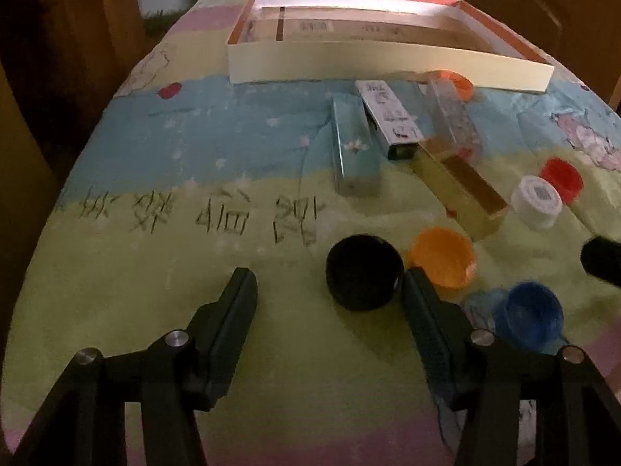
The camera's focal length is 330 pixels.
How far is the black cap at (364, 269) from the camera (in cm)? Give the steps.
True span: about 3.1 cm
Edge pixels: (361, 233), (368, 311)
Span in pixels = sqrt((368 - 361)^2 + (311 - 233)^2) = 78 px
Depth = focal length * true span / span in pixels = 330 * 3.1 / 78 = 13.1 cm
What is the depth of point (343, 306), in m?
0.12
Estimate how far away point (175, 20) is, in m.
1.61
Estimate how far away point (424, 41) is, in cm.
31.8
